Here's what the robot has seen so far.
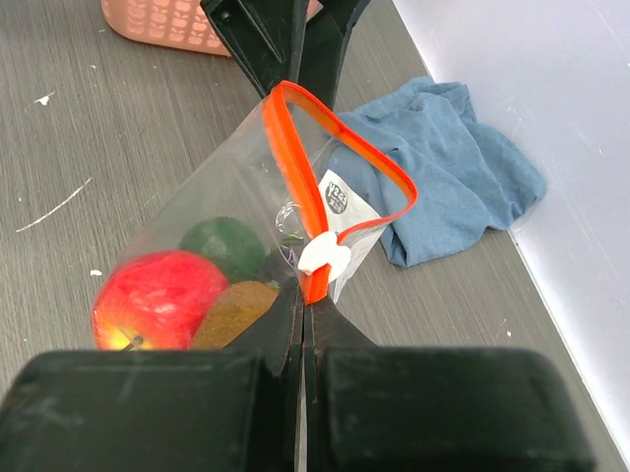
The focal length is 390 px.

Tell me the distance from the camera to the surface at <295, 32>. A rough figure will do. 24 centimeters
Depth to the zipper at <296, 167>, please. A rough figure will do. 14 centimeters
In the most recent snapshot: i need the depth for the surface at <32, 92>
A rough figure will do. 38 centimeters
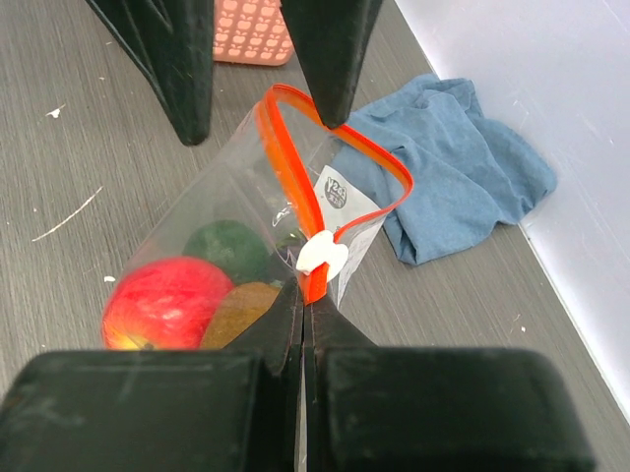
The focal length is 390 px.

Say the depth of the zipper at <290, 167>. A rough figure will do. 14 centimeters
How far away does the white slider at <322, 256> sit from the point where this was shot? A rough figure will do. 12 centimeters
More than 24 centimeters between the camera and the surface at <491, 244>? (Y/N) Y
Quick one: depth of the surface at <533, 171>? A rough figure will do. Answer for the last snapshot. 59 centimeters
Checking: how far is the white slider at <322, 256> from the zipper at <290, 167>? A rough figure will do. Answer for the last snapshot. 4 centimeters
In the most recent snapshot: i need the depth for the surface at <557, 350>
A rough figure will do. 54 centimeters
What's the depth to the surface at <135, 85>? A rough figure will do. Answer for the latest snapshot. 45 centimeters
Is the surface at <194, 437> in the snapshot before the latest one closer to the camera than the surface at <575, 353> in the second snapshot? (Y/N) Y
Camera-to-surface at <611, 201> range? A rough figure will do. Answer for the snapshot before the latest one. 53 centimeters
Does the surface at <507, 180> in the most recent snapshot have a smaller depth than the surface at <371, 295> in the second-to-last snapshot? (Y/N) N
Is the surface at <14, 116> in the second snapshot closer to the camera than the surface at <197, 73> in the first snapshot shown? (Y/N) Y
